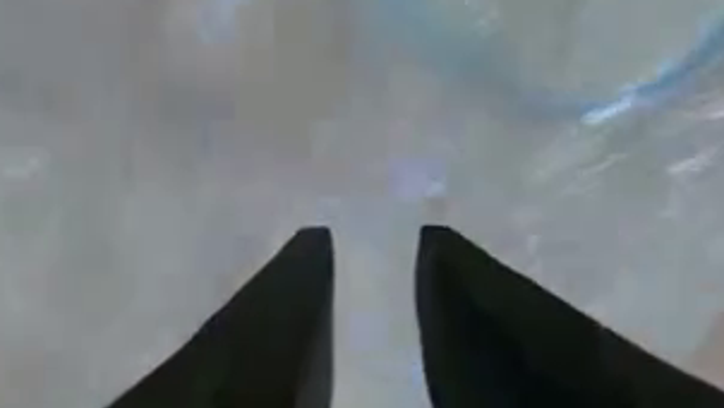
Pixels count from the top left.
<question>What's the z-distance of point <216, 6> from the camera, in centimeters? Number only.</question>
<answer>23.5</answer>
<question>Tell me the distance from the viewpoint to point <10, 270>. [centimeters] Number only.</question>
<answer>24.0</answer>
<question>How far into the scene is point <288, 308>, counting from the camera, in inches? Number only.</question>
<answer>3.1</answer>
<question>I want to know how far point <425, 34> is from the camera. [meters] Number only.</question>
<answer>0.249</answer>
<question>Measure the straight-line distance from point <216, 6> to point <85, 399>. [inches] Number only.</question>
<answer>5.3</answer>
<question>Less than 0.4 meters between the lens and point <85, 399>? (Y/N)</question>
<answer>Y</answer>
